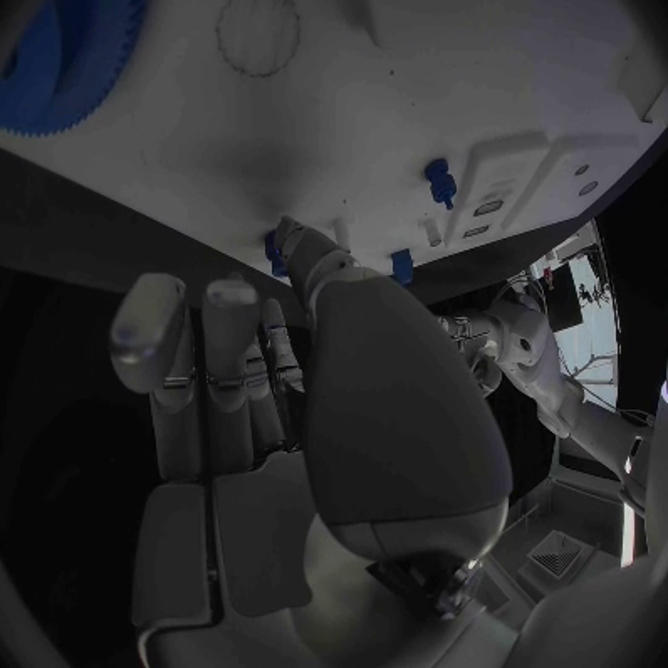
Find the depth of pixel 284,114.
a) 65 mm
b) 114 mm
a
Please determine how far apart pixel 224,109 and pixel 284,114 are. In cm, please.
2.2 cm
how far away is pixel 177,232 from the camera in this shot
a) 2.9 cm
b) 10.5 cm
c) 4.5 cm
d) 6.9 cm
b
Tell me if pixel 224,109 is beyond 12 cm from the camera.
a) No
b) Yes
a
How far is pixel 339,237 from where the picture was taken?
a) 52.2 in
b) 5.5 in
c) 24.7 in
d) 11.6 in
b
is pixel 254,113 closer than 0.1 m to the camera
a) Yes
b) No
a
